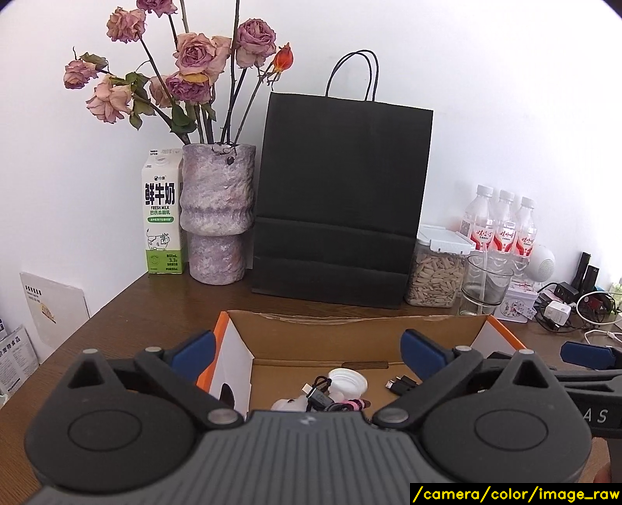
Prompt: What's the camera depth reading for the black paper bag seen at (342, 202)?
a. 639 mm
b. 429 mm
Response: b.

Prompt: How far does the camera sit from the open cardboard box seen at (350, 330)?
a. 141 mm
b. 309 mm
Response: b.

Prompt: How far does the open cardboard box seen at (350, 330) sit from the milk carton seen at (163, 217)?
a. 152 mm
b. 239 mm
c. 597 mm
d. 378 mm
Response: d.

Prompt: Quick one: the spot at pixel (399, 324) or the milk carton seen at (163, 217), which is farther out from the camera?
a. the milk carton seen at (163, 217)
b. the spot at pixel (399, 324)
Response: a.

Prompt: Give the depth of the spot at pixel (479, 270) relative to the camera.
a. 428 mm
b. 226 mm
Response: a.

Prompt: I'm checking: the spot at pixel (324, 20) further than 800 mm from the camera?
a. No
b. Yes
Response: a.

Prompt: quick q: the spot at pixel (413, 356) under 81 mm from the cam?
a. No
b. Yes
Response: a.

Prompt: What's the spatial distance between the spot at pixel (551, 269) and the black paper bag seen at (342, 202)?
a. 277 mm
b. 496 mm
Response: b.

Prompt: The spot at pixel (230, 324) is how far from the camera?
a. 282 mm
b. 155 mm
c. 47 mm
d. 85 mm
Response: a.

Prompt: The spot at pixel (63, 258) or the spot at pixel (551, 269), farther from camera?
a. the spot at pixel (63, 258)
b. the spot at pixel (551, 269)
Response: a.

